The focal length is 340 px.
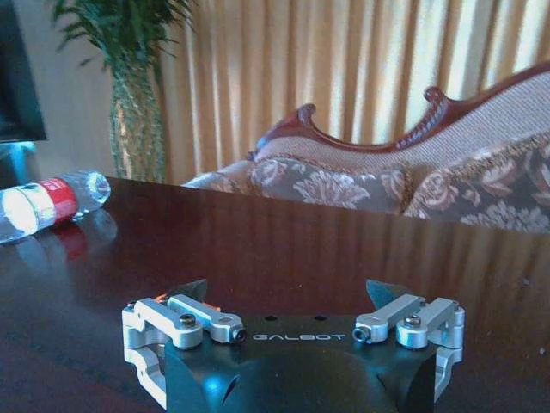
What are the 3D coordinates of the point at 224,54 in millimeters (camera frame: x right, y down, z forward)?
(-323, -1060, 2308)

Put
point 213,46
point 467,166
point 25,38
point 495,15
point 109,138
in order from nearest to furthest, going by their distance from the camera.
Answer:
point 467,166, point 495,15, point 25,38, point 213,46, point 109,138

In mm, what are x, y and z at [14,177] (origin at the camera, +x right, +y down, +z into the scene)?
(-1662, -199, 2148)

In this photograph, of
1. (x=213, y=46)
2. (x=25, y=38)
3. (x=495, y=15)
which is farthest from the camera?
(x=213, y=46)

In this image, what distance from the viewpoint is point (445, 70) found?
181.4cm

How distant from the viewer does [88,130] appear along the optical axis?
101.69 inches

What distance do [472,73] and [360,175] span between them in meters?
0.951

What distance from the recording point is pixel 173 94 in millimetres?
2565

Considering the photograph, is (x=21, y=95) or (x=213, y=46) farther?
(x=213, y=46)

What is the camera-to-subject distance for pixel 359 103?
2.064m

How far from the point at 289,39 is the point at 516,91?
1.315 m

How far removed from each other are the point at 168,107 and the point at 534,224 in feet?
7.915

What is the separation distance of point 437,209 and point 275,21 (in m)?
1.575

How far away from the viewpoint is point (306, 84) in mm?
2153

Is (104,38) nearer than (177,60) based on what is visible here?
Yes

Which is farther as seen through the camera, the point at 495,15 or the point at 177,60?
the point at 177,60

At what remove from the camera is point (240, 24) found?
2.200 m

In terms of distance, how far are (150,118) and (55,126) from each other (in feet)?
2.940

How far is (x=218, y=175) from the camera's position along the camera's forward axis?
152.7 centimetres

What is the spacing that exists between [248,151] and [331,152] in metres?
0.985

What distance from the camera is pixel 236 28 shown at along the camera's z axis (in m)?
2.218

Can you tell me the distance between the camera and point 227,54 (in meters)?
2.303

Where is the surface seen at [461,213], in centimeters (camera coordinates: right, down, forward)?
(68.8, 1.9, 121.5)
